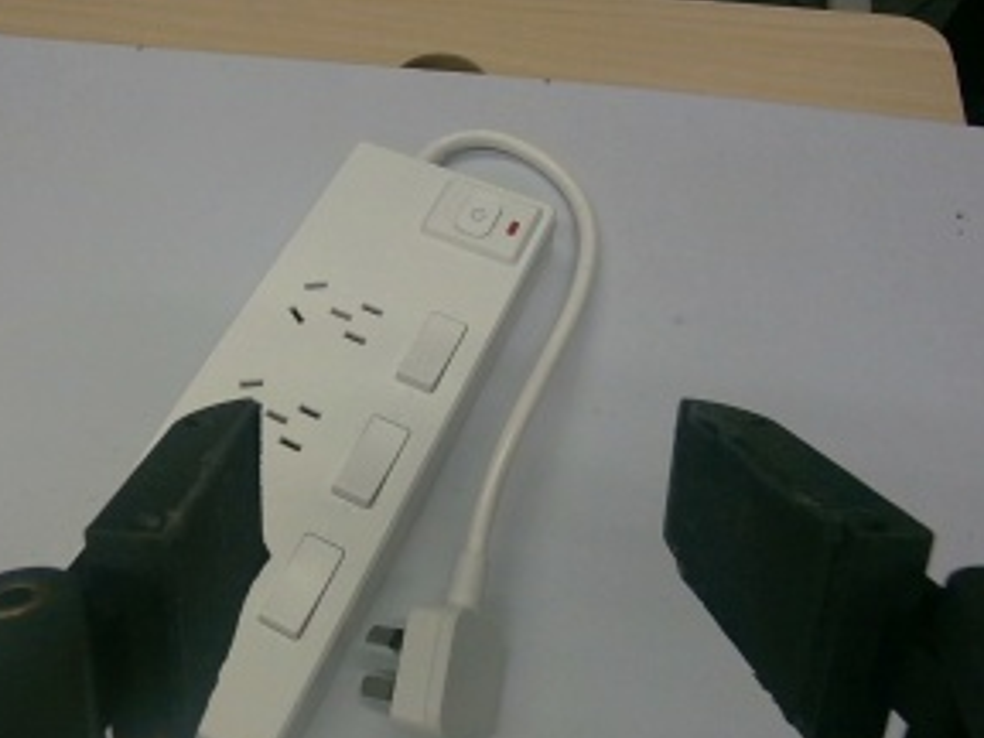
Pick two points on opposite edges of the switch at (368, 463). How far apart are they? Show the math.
True span ≈ 2.9 cm
Opposite edges: (349, 500), (391, 422)
Apparent span = sqrt((391 - 349)^2 + (500 - 422)^2) = 89 px
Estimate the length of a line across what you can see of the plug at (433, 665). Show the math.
True span ≈ 3.2 cm
Opposite edges: (429, 734), (438, 608)
Apparent span = sqrt((438 - 429)^2 + (734 - 608)^2) = 126 px
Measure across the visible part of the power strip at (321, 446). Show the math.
True span ≈ 8.5 cm
Opposite edges: (194, 383), (417, 494)
Apparent span = sqrt((417 - 194)^2 + (494 - 383)^2) = 249 px
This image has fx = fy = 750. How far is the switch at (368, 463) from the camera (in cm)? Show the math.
Distance = focal length * true span / apparent span = 750 * 2.9 / 89 = 24.4 cm
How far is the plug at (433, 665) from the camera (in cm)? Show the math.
Distance = focal length * true span / apparent span = 750 * 3.2 / 126 = 19.0 cm
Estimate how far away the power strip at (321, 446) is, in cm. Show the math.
Distance = focal length * true span / apparent span = 750 * 8.5 / 249 = 25.6 cm
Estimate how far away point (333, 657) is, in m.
0.221
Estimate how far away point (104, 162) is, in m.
0.334
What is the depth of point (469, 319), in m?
0.257
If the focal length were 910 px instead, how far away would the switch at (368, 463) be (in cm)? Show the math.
Distance = focal length * true span / apparent span = 910 * 2.9 / 89 = 29.7 cm
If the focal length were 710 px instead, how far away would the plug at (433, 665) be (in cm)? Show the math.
Distance = focal length * true span / apparent span = 710 * 3.2 / 126 = 18.0 cm
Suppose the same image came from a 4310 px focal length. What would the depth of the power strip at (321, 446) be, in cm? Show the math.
Distance = focal length * true span / apparent span = 4310 * 8.5 / 249 = 147.1 cm
